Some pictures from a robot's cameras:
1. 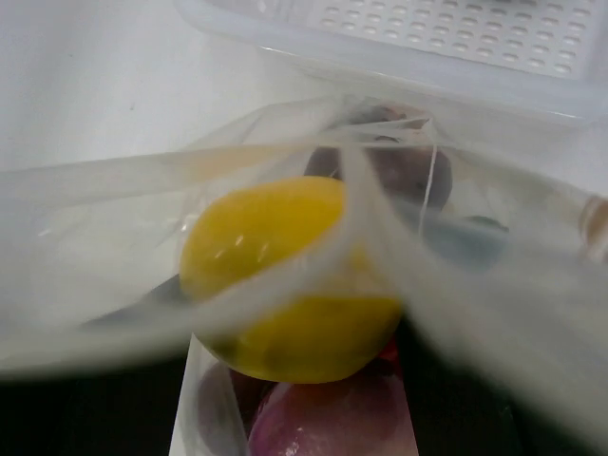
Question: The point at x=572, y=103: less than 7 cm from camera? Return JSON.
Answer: {"estimate": false}

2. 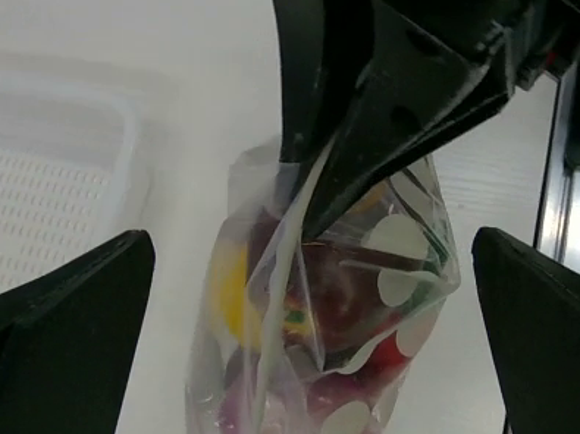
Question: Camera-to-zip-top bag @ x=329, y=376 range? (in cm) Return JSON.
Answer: {"estimate_cm": 22.5}

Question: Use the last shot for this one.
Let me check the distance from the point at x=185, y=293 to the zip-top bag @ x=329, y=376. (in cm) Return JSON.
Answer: {"estimate_cm": 29.9}

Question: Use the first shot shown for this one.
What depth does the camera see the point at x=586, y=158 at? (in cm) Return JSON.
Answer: {"estimate_cm": 22.3}

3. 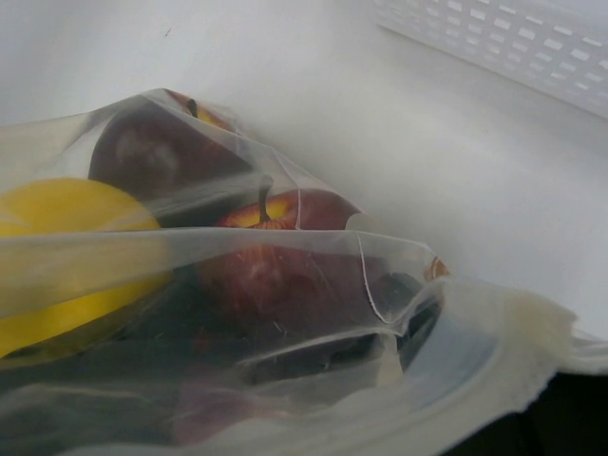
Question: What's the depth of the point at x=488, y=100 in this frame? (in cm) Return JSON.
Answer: {"estimate_cm": 20.6}

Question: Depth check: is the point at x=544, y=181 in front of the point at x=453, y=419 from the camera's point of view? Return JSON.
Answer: {"estimate": false}

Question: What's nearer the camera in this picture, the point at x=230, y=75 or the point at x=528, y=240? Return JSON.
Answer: {"estimate": "point at x=528, y=240"}

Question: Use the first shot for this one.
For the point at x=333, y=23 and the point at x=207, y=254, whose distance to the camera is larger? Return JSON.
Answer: {"estimate": "point at x=333, y=23"}

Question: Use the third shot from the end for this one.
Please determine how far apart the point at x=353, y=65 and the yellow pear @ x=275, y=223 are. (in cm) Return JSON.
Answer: {"estimate_cm": 9.9}

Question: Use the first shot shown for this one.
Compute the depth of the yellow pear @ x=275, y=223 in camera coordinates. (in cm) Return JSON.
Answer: {"estimate_cm": 9.2}

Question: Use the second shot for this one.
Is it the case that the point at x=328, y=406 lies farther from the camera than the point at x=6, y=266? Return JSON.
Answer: {"estimate": false}

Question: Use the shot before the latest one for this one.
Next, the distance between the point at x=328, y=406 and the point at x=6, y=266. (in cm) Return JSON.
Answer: {"estimate_cm": 42.6}

